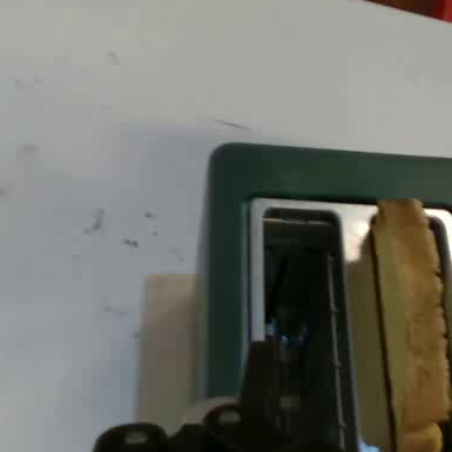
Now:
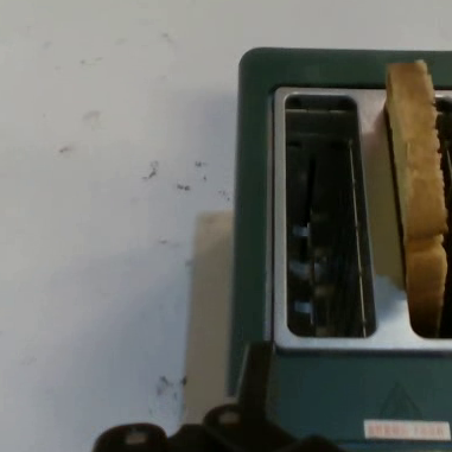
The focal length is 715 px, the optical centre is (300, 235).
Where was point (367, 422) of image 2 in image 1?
out of view
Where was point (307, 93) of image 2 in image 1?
[288, 206]
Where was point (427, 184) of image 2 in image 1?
[431, 374]
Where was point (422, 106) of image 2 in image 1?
[426, 275]
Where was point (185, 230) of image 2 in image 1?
[132, 295]
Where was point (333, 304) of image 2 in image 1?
[299, 418]
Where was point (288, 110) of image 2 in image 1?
[265, 220]
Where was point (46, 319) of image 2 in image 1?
out of view
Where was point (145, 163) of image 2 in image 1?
[88, 212]
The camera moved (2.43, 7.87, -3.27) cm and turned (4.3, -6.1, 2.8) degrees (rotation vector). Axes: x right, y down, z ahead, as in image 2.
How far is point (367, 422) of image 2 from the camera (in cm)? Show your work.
Same point in image 1: out of view, so can't triangulate
Depth ≈ 25.3 cm
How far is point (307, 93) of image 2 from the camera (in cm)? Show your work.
Same point in image 1: (288, 206)
Lens distortion: small
Without the rotation = (288, 206) rotated by (-4.3, 6.1, -2.8) degrees = (364, 258)
Shift in y = 258 − 93 = 165 px
Pixels from centre = 258 − 235 = 23 px
Depth = (focal length × move down − pixels from centre × move ahead) / shift = (715 × 7.87 − 23 × (-3.27)) / 165 = (5627.05 − (-75.21)) / 165 = 5702.26 / 165 = 34.6 cm
